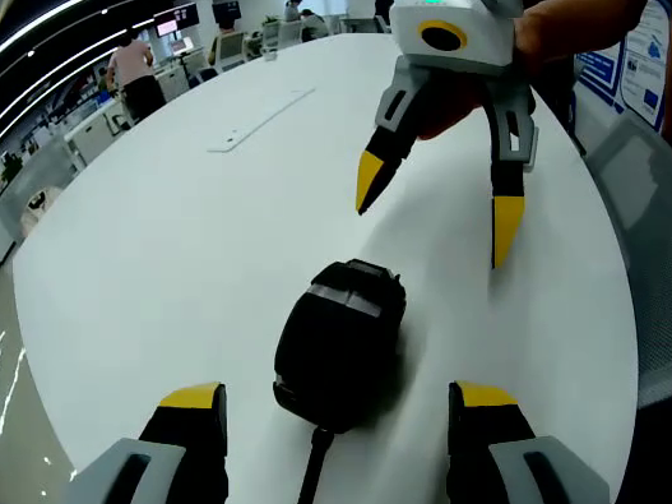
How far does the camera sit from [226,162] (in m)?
0.352

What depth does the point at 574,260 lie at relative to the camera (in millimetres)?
198

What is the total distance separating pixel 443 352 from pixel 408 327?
0.031m

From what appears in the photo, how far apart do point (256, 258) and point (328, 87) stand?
0.476 metres

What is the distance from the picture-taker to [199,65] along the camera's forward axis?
2556 millimetres

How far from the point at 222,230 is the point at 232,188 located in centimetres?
7.2

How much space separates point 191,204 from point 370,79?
0.502 meters

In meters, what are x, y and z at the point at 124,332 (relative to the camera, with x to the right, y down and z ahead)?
(-0.207, 0.077, 0.196)

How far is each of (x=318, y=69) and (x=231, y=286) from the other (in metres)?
0.719

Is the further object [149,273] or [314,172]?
[314,172]

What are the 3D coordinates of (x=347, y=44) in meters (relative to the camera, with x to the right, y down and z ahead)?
(0.042, -0.999, 1.022)

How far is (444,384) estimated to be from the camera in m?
0.155

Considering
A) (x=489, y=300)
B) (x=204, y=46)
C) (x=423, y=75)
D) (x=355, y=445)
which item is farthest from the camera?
(x=204, y=46)

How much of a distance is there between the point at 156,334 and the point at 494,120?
31.3 cm

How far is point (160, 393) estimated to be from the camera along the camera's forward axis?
0.161 m

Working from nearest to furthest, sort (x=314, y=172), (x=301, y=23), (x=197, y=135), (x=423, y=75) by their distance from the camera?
(x=423, y=75)
(x=314, y=172)
(x=197, y=135)
(x=301, y=23)

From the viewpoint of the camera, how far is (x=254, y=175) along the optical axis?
0.320 m

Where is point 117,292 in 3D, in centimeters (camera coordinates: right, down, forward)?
(-24.2, 4.4, 22.6)

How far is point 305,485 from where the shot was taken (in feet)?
0.397

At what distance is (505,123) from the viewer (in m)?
0.137

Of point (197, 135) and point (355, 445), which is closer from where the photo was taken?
point (355, 445)

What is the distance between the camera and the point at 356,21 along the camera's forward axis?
4.078 meters

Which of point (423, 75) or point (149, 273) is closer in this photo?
point (423, 75)
